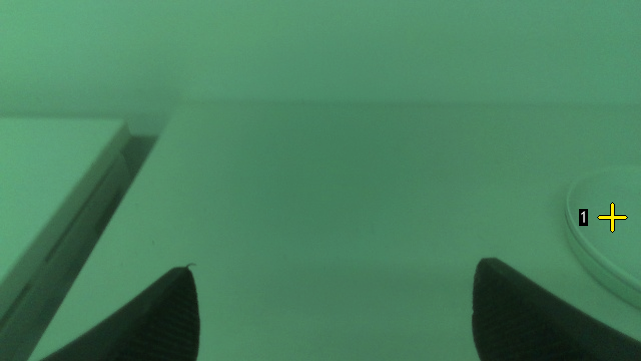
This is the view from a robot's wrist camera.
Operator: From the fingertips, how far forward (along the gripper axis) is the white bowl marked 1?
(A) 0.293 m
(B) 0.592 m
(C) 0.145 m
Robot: (A)
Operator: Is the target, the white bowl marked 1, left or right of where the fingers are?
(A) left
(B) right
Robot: (B)
